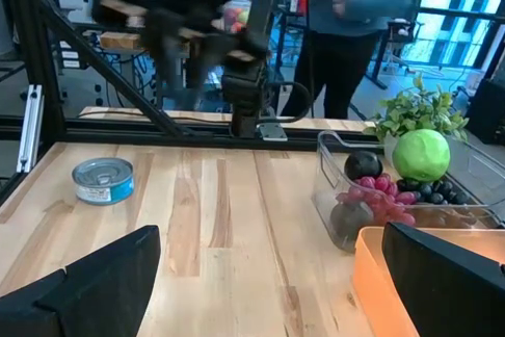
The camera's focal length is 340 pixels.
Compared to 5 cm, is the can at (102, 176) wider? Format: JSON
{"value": true}

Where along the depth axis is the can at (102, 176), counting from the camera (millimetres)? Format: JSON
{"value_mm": 491}

